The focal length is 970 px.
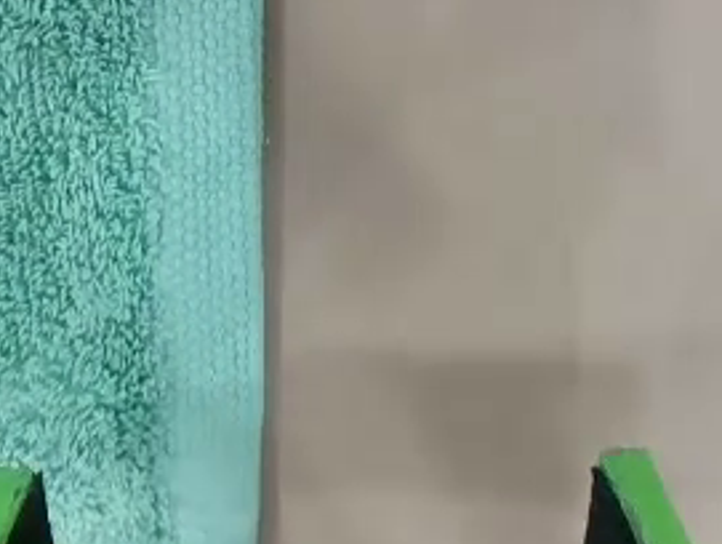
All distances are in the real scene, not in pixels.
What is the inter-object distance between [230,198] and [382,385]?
41mm

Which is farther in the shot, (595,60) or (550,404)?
(550,404)

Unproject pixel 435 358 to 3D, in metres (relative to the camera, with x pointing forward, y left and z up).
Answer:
(0.160, -0.012, -0.014)

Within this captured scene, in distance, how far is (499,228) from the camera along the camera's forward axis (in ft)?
0.498

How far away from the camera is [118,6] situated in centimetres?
14.1

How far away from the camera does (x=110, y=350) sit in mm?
161

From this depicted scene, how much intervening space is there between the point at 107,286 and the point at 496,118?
0.069 m

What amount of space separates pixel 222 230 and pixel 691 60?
0.258 feet

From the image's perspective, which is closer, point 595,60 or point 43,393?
point 595,60

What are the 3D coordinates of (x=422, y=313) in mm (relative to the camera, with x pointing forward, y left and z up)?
(158, -10, -7)

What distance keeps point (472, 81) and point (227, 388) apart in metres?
0.066

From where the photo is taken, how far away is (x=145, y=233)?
154mm

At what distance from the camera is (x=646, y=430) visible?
16.4 centimetres

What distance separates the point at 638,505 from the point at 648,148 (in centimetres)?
5.6

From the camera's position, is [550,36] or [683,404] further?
[683,404]

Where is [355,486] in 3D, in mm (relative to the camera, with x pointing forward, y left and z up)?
(170, 1, -38)

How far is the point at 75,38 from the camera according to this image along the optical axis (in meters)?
0.143

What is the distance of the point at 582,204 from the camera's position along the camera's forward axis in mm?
150

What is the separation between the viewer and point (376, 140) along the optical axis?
0.484ft

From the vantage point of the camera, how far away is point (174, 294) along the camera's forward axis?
158 millimetres
